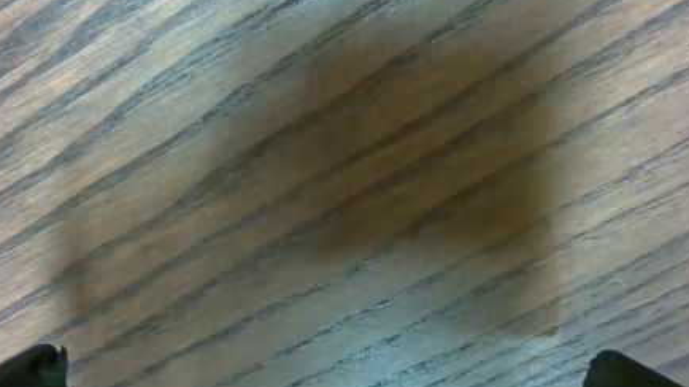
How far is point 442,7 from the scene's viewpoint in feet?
0.30

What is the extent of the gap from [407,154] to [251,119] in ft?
0.10

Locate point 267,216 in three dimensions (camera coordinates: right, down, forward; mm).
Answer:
(-16, 5, 104)

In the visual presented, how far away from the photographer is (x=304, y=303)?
10.9cm

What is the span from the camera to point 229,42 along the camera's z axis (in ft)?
0.31

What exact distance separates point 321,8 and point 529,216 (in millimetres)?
57

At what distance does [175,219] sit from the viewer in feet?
0.34

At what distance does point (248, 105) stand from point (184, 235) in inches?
1.18

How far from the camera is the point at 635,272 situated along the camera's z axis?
10.5 centimetres

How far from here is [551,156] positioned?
0.326 feet

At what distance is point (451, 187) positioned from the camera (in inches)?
3.99

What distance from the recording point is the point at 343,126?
0.10m

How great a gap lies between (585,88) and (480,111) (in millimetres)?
20

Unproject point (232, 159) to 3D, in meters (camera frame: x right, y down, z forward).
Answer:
(-0.022, -0.007, 0.101)

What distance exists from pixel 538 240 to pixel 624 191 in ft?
0.06

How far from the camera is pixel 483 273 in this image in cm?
10.6

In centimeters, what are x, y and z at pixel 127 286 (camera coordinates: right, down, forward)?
(-4.6, 2.0, 10.8)
